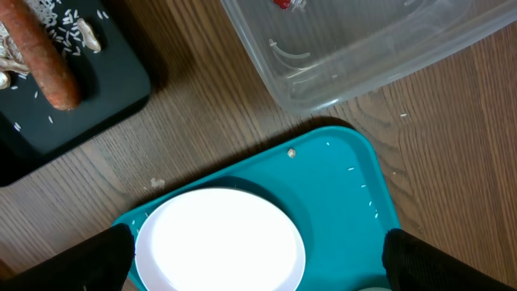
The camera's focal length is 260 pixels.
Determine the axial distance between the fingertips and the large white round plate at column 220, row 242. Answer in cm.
Around 15 centimetres to go.

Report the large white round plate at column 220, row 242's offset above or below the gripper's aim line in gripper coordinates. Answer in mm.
It's 159 millimetres down in the gripper's frame.

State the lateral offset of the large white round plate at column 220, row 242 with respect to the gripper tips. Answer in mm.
Around 45 millimetres to the left.

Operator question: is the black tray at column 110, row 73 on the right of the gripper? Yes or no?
no

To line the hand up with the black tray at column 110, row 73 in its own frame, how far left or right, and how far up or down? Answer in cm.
It's 14 centimetres to the left and 3 centimetres up.

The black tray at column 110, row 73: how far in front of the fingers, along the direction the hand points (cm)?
17 centimetres along the approach axis.

